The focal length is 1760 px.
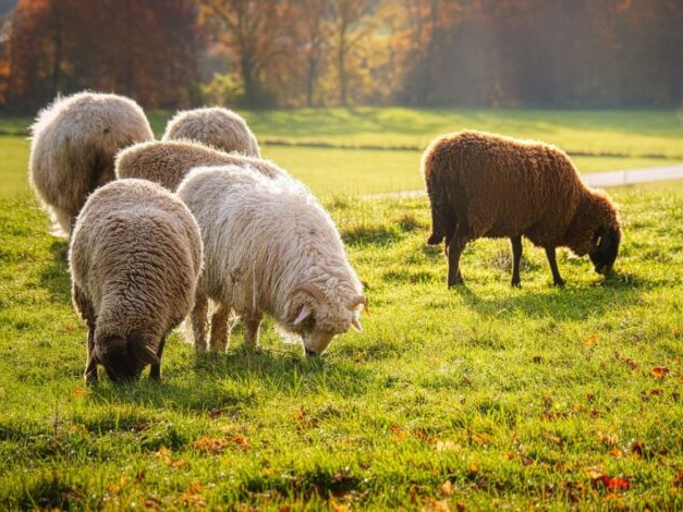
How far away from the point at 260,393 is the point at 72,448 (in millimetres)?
2604

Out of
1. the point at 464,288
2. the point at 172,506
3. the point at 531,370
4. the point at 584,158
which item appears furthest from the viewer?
the point at 584,158

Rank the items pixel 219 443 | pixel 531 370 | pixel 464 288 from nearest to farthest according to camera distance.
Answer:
pixel 219 443
pixel 531 370
pixel 464 288

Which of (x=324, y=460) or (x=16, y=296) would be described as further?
(x=16, y=296)

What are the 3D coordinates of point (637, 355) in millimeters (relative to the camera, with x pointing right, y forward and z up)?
(2603, 15503, -876)

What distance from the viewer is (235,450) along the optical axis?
11.5 m

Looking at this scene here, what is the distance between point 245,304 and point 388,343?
1.43 metres

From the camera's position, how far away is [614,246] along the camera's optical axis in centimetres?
2312

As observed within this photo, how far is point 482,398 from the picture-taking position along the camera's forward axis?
13.2 metres

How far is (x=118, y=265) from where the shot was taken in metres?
15.1

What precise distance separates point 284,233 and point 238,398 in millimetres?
3115

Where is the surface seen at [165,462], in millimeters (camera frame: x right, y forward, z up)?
(-1109, 11082, -1298)

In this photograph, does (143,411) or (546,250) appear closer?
(143,411)

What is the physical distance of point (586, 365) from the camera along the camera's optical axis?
14954mm

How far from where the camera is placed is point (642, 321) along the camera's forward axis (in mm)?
17496

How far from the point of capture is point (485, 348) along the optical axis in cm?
1636

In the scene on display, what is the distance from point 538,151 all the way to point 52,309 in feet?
21.4

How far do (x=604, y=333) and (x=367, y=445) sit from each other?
5.90 meters

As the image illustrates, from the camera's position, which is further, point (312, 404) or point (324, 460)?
point (312, 404)

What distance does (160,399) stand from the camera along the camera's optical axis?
1358 cm

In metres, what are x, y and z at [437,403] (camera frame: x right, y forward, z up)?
(0.72, 13.27, -1.11)

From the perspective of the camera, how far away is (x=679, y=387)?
44.6 feet

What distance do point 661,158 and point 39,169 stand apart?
2173 inches
